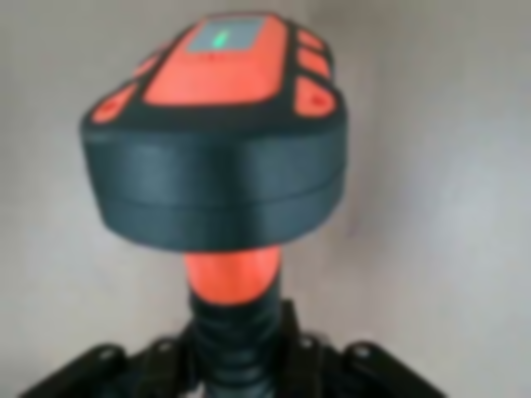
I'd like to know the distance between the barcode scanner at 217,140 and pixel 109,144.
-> 0.9 inches
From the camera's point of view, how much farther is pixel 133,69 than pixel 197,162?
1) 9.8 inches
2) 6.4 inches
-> 2
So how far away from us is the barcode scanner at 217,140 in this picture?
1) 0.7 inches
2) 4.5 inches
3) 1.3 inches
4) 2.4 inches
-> 4
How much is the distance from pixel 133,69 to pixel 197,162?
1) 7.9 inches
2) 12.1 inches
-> 1
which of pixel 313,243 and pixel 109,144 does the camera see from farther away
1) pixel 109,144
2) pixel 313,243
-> 2
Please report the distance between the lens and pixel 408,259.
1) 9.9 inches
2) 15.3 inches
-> 1
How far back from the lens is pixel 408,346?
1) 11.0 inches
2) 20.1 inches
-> 1
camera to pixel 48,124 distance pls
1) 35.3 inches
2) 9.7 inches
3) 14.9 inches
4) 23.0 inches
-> 2
